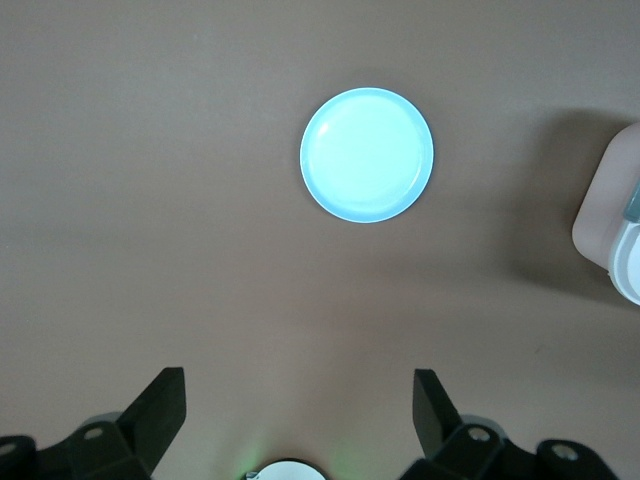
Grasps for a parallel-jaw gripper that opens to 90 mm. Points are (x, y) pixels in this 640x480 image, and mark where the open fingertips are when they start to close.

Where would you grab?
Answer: [[338, 91], [364, 149]]

